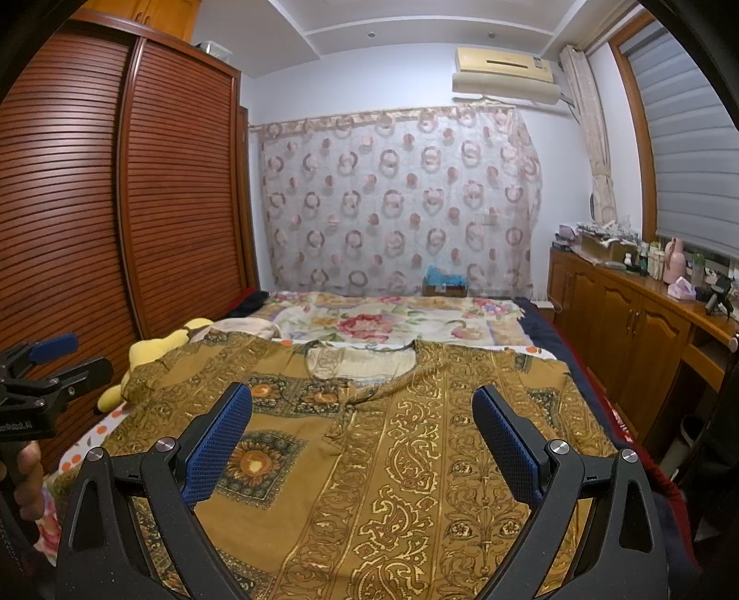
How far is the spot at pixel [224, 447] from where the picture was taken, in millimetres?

80

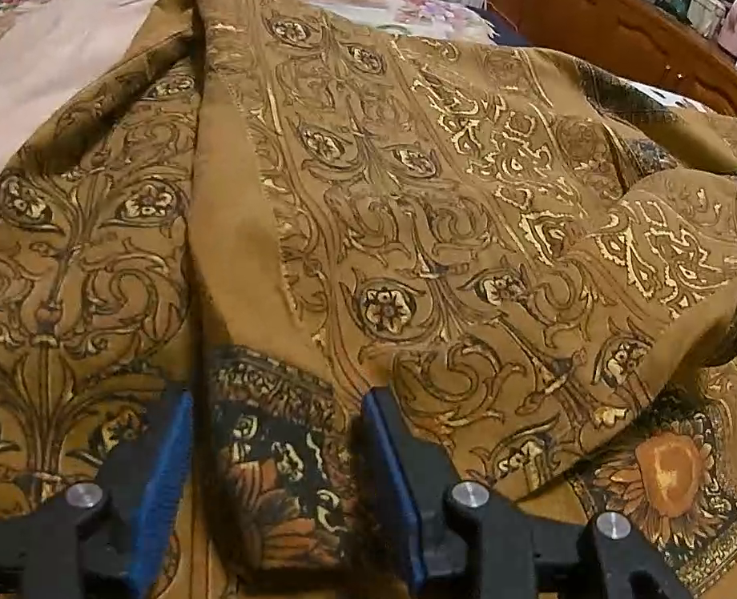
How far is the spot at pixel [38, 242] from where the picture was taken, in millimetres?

118

